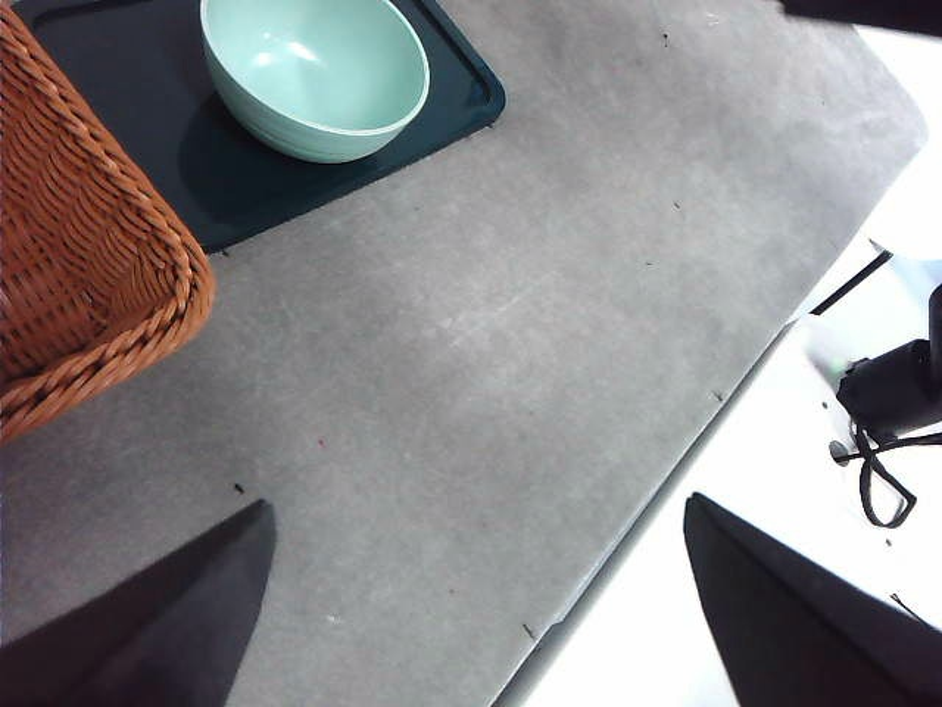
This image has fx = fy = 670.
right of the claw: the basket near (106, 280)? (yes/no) no
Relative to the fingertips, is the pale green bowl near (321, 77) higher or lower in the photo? The pale green bowl near (321, 77) is higher in the photo.
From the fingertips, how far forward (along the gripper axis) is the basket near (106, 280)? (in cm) About 18.0 cm along the axis.
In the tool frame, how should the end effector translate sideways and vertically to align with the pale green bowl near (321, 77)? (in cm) To line the gripper up with the pale green bowl near (321, 77) in its own frame, it should move 9.8 cm to the left and 8.6 cm up.
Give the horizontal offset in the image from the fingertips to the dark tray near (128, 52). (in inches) For the dark tray near (128, 52): 7.6 in to the left.
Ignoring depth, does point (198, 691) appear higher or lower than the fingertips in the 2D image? Point (198, 691) is lower in the 2D image.
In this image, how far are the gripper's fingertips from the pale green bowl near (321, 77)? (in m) roughly 0.358 m
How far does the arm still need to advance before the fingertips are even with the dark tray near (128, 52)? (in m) About 0.296 m, forward only.
